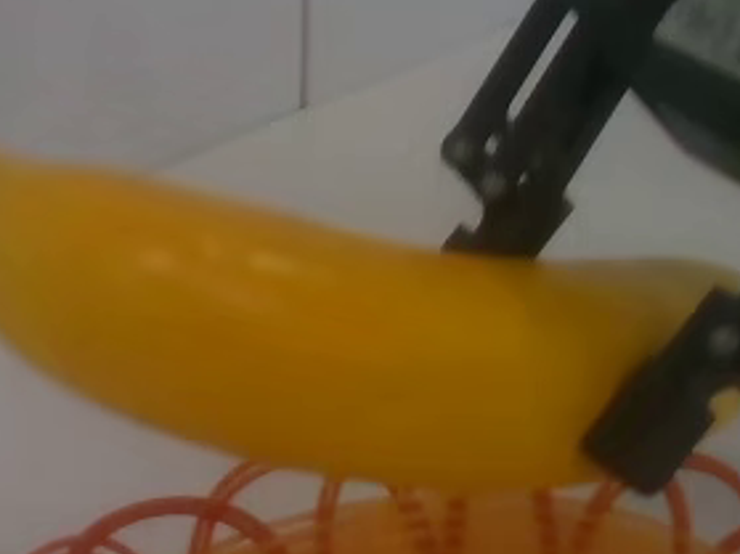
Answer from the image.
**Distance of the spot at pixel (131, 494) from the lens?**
Approximately 41.1 cm

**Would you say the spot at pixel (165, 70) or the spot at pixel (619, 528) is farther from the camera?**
The spot at pixel (165, 70)

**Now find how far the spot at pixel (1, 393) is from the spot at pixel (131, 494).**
Approximately 6.6 cm

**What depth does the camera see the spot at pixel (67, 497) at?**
Approximately 40.9 cm

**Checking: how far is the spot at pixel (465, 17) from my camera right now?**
Approximately 78.2 cm

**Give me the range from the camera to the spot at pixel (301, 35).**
Approximately 66.9 cm

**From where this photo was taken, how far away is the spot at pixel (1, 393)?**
Approximately 45.6 cm

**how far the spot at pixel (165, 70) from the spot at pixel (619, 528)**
Approximately 32.1 cm

